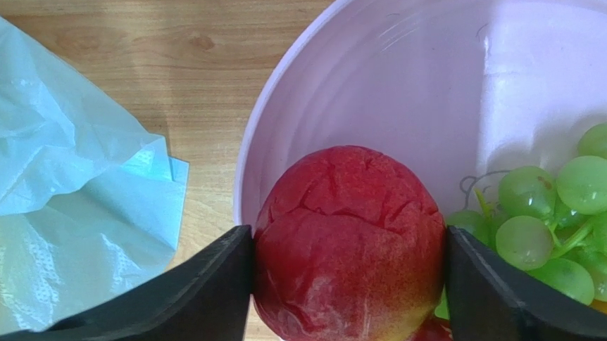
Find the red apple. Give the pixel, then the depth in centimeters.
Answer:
[346, 198], 12.8 centimeters

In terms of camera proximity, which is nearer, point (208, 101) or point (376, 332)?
point (376, 332)

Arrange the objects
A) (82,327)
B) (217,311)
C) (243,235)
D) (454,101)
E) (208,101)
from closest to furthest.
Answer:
(82,327) < (217,311) < (243,235) < (454,101) < (208,101)

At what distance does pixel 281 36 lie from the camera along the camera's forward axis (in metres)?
0.169

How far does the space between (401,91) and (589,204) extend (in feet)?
0.240

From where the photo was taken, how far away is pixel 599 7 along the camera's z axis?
0.137m

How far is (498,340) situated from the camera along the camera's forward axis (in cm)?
8.2

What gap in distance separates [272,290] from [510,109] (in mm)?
104

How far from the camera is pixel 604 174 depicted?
13.3 centimetres

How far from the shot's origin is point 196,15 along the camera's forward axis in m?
0.173

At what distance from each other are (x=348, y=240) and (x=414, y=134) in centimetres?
6.2

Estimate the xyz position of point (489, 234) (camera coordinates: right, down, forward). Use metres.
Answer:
(0.067, 0.023, 0.157)

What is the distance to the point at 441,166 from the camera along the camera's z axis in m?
0.170

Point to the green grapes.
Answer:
(589, 188)

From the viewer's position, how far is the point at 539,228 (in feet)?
0.463

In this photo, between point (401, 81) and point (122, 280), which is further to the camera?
point (122, 280)

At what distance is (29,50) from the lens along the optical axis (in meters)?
0.132

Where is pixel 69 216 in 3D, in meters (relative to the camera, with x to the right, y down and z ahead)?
(-0.092, 0.019, 0.188)

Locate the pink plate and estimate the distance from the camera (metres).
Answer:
(536, 29), 0.146 metres

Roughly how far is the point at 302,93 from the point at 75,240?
10.8 cm
